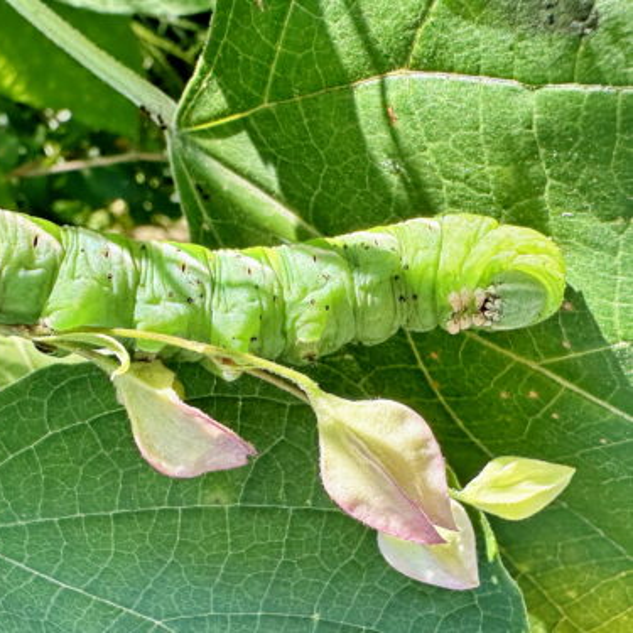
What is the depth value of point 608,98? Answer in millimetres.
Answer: 225
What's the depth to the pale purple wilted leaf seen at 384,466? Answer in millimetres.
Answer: 211
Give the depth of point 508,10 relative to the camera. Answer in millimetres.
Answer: 227
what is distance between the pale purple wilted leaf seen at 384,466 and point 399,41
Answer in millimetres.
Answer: 62
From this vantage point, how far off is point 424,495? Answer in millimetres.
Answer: 214
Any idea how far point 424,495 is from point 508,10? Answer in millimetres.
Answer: 66
